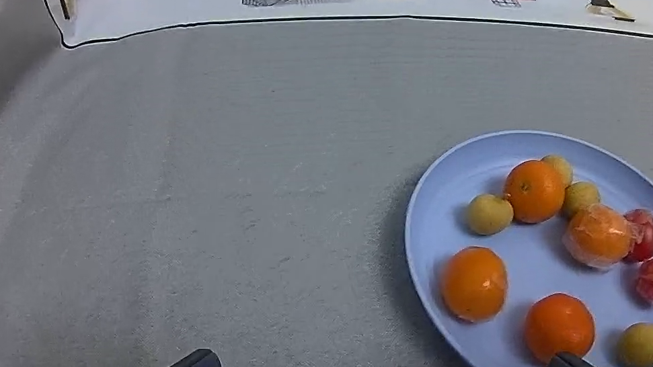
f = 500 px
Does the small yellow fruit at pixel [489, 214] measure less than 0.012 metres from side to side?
No
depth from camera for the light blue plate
Approximately 0.292 metres
